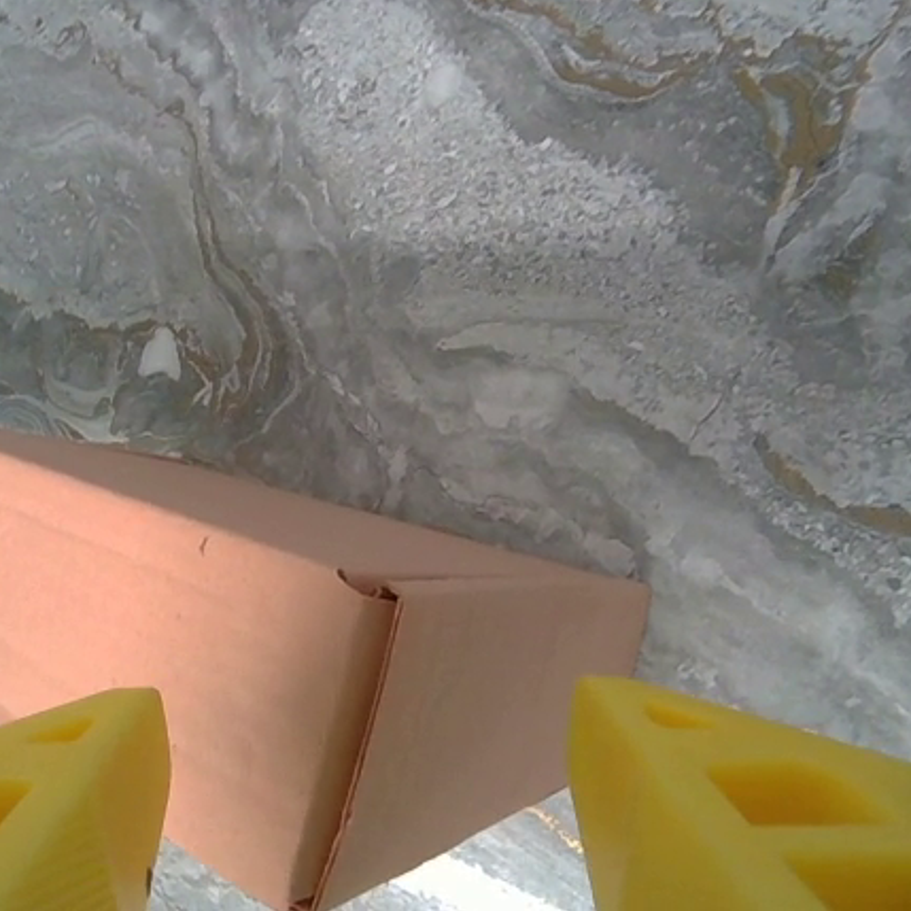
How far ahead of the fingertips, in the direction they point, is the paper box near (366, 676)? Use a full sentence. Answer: The approach depth from the fingertips to the paper box is about 0.006 m.
